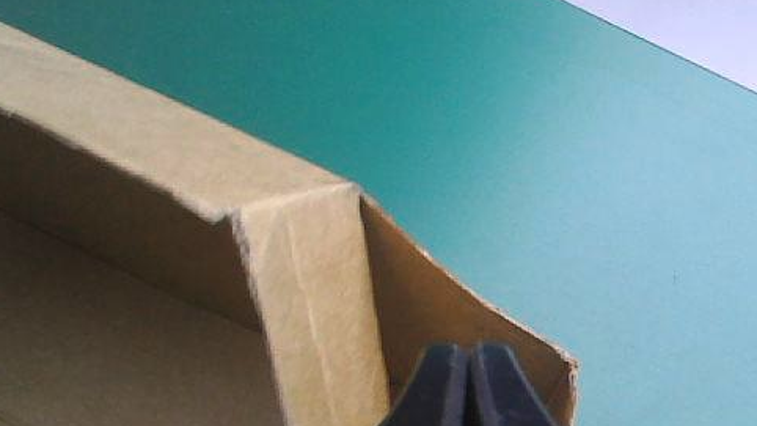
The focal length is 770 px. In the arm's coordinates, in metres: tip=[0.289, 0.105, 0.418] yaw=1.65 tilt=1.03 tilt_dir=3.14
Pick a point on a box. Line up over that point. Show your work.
Box: pixel (195, 315)
Going straight down, the gripper lands: below the picture
Offset right in the picture ~ -0.114 m
Offset up in the picture ~ 0.178 m
Picture right, in the arm's axes = (cos(yaw), sin(yaw)) = (cos(1.65), sin(1.65)) = (-0.079, 0.997)
Picture up, in the arm's axes = (-sin(yaw), cos(yaw)) = (-0.997, -0.079)
Move = offset right * picture right + offset up * picture up = -0.114 * (-0.079, 0.997) + 0.178 * (-0.997, -0.079) = (-0.168, -0.128) m
Goal = tip + move = (0.289, 0.105) + (-0.168, -0.128) = (0.121, -0.023) m
Distance to move = sqrt((-0.168)**2 + (-0.128)**2) = 0.211 m
Lined up to begin with (within 0.02 m)? 0.211 >= 0.02, so no
